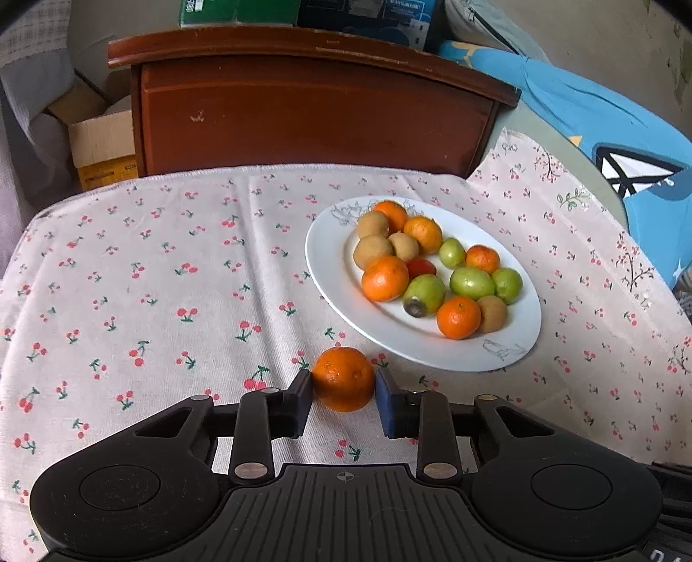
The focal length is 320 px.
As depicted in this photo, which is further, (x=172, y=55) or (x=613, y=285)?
(x=613, y=285)

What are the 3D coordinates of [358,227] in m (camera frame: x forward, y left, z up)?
(0.254, -0.010, 0.057)

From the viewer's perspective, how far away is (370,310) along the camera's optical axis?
207 mm

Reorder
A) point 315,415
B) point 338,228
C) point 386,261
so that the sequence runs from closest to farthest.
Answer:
point 315,415, point 386,261, point 338,228

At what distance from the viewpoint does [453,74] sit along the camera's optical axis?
0.290m

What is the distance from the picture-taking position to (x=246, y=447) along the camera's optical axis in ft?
0.227

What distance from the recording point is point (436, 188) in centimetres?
38.9

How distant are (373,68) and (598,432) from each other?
39.7cm

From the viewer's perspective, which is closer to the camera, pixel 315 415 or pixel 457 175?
pixel 315 415

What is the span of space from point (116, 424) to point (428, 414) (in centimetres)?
15.5

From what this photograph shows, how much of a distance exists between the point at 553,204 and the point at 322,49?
0.310 meters

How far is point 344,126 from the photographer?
329 mm

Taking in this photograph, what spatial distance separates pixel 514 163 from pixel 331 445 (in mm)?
403

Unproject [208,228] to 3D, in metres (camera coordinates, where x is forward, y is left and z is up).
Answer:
(0.253, 0.118, 0.060)

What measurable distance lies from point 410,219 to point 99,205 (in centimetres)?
30.9

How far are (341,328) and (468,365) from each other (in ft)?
0.274

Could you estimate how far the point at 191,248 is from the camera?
234 mm

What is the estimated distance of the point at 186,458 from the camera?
6.0cm

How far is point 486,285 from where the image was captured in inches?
8.87

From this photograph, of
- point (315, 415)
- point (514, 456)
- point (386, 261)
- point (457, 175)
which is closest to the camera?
point (514, 456)

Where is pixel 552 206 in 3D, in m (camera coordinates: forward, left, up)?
(0.318, -0.248, 0.110)

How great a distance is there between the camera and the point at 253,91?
0.265 meters

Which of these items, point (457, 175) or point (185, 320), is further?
point (457, 175)
